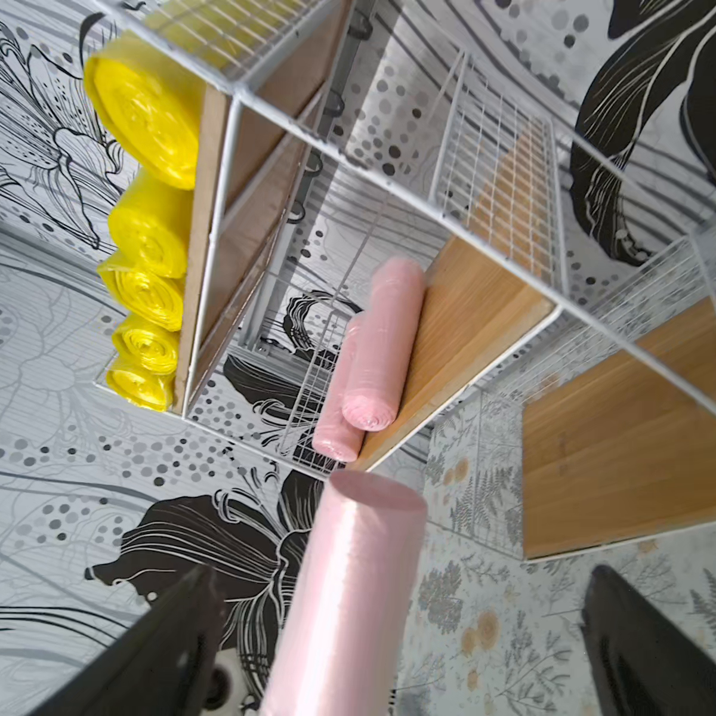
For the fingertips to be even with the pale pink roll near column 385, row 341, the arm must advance 241mm.
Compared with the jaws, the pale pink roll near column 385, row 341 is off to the left.
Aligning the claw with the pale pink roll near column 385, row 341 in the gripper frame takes 16mm to the left and 49mm down.
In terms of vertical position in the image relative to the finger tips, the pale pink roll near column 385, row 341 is further up.
